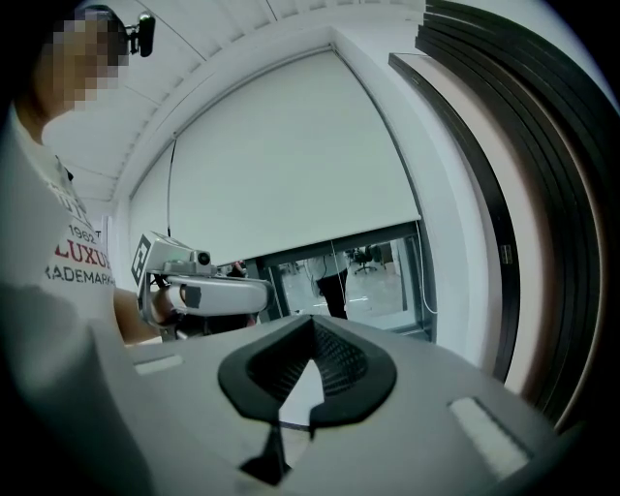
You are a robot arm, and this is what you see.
the surface at column 412, row 330 camera range: 28 in
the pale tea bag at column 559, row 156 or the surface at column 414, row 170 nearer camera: Not in frame
blind pixel: column 292, row 166
the surface at column 177, row 252 distance to camera: 6 in
